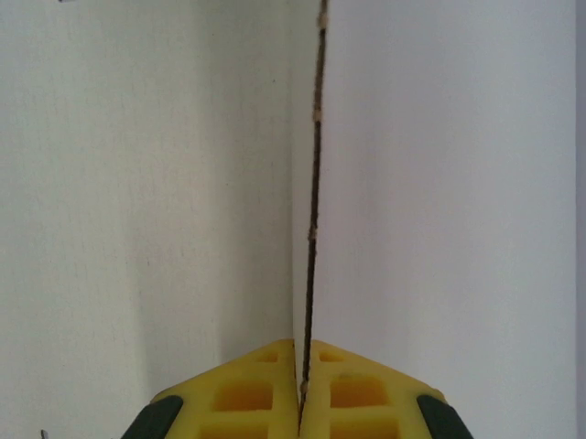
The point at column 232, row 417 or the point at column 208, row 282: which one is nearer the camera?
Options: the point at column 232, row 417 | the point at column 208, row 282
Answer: the point at column 232, row 417
